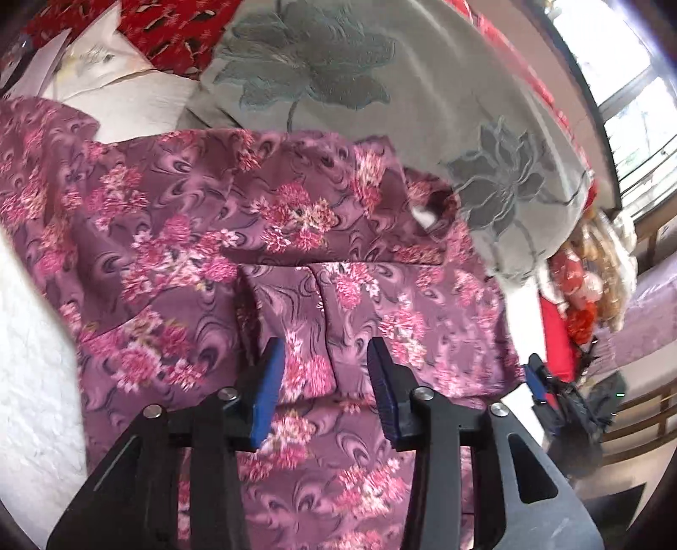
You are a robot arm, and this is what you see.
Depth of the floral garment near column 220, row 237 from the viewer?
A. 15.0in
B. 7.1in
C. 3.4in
B

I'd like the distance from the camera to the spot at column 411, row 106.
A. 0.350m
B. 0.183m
B

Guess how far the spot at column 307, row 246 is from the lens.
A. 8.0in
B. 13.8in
A

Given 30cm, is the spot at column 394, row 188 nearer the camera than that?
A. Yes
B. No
A

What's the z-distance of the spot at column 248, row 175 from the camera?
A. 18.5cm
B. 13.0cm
A

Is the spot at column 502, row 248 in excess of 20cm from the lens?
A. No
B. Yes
B

